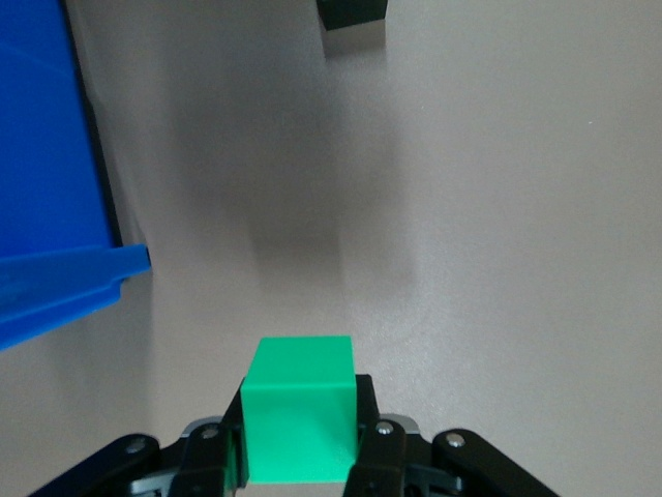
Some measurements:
From where the camera is, is the surface at (115, 382) the more distant one compared to the surface at (17, 262)? Yes or no?
yes
Please compare the surface at (233, 407) and the surface at (580, 424) and say which is nearer to the camera. Reply in plain English.
That would be the surface at (233, 407).
What distance is the surface at (307, 321) from the camera at (centimeters)? Reply in plain English.
Somewhere near 24.8 cm.
Between the surface at (307, 321) and the surface at (542, 443), what's the distance (centimeters)? Reply in plain English.
It's about 16.5 cm.
Work out how far the surface at (542, 443) is from the camera's viewpoint. (Unit: centimeters) Reply in plain English.
24.7 cm.
